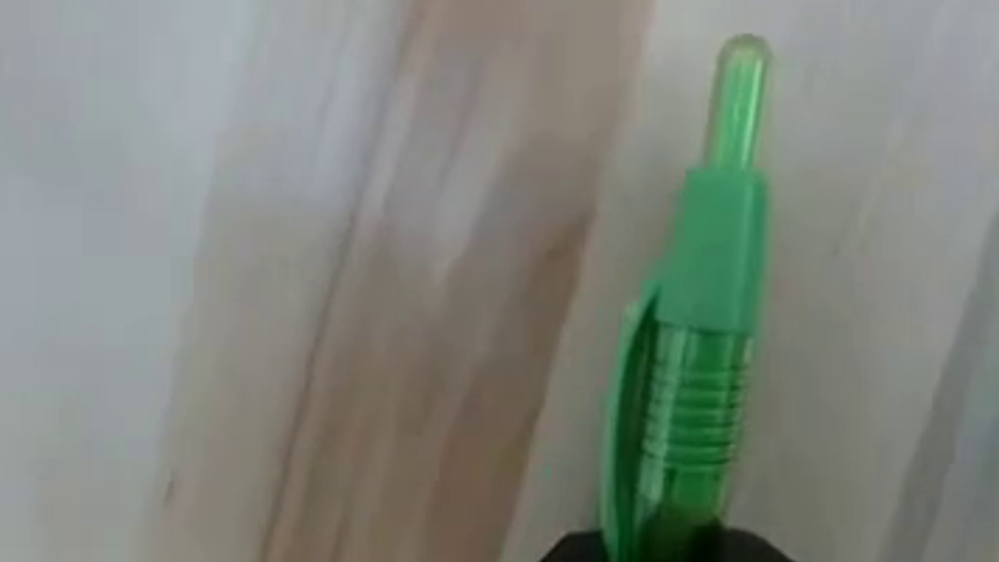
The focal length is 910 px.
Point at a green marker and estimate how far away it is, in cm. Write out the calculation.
Pixel: (695, 317)
Edges: (607, 458), (725, 478)
Size in pixels = √((725 - 607)² + (478 - 458)²) = 120 px
Real size ≈ 1.3 cm
Distance from the camera = focal length × real size / size in pixels = 910 × 1.3 / 120 = 9.9 cm
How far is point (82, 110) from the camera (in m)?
0.102
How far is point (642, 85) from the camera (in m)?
0.101
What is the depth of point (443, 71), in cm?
10.1
